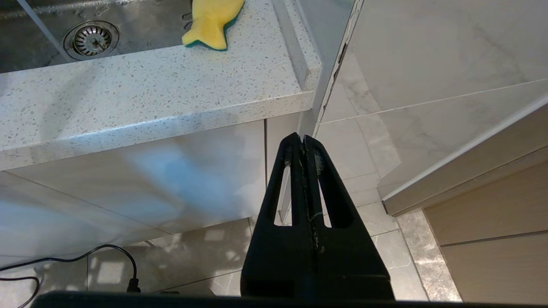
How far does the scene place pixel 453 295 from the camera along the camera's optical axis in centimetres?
100.4

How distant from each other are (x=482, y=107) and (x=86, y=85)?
534 mm

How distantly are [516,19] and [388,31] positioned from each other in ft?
0.411

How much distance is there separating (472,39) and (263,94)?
212 millimetres

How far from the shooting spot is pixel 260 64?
1.086 ft

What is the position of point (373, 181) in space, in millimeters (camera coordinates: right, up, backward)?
(251, -71, -714)

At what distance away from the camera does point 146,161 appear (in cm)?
41.7

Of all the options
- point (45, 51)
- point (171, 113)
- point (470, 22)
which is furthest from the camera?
point (45, 51)

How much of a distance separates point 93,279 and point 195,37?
39.94 inches

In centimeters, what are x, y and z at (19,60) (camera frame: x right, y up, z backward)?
(-53.0, 19.2, -56.6)

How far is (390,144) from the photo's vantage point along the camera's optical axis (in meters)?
0.484

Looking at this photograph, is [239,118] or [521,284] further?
[521,284]

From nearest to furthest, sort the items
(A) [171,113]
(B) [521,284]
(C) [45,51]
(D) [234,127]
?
(A) [171,113]
(D) [234,127]
(C) [45,51]
(B) [521,284]

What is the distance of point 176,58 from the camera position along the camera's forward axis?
0.330 m

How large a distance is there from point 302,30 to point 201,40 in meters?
0.117

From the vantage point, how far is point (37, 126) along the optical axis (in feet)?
0.953

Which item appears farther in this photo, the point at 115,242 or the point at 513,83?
the point at 115,242

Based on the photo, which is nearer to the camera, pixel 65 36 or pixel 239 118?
pixel 239 118

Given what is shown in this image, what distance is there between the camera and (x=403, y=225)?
103.0 centimetres

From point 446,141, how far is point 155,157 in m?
0.519

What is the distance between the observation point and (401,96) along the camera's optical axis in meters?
0.333

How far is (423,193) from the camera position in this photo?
835 millimetres

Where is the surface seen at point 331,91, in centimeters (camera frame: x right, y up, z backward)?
(5.8, 6.6, -28.9)
